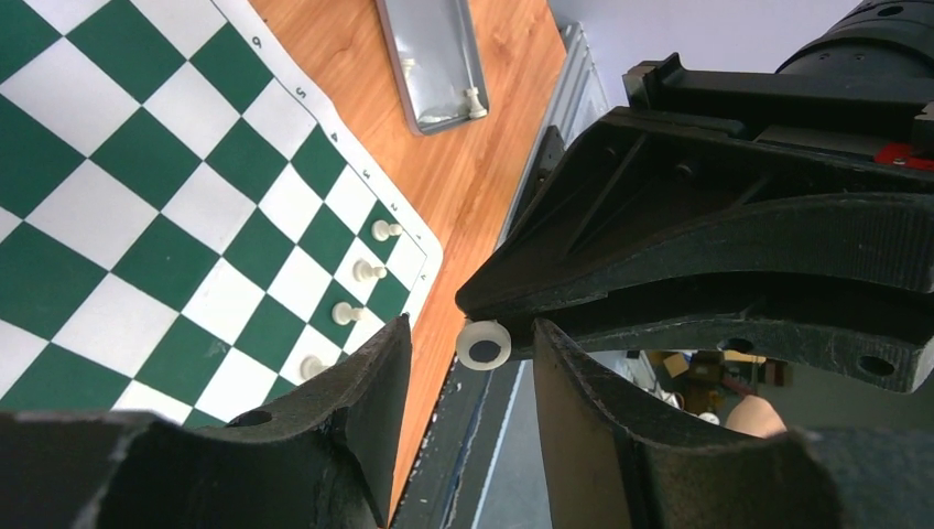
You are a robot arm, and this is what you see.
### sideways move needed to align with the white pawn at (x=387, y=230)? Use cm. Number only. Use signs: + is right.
-6.7

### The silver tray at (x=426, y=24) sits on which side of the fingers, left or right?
left

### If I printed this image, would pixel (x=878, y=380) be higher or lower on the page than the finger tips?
Lower.

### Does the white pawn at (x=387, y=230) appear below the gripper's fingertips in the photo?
Nope.

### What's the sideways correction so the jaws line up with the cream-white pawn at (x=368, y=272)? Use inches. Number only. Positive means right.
-3.1

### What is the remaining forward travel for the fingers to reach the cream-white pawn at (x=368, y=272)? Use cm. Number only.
13.7

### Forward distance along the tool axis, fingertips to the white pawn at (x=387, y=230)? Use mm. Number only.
172

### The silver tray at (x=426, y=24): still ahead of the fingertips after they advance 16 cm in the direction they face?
Yep.

